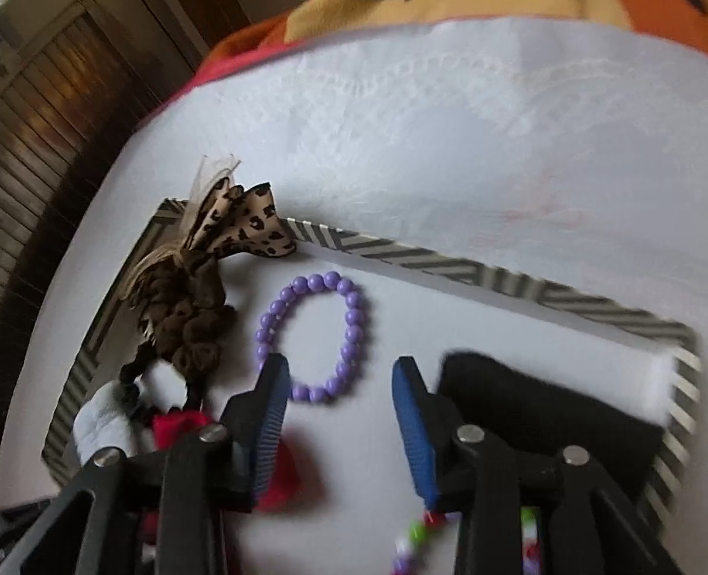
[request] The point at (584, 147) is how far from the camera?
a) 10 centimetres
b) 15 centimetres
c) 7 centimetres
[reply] b
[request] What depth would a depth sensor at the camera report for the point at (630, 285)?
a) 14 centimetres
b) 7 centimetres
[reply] a
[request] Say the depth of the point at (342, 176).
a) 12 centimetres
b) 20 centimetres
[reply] b
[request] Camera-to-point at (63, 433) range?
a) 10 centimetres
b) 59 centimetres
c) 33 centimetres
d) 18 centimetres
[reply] d
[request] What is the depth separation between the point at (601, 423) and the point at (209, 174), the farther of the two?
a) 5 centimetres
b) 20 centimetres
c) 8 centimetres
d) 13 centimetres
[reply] c
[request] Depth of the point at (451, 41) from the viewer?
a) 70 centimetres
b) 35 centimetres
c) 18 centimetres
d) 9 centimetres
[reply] c
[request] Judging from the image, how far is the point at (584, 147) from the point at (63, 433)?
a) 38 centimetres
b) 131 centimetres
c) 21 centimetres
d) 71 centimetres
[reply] a
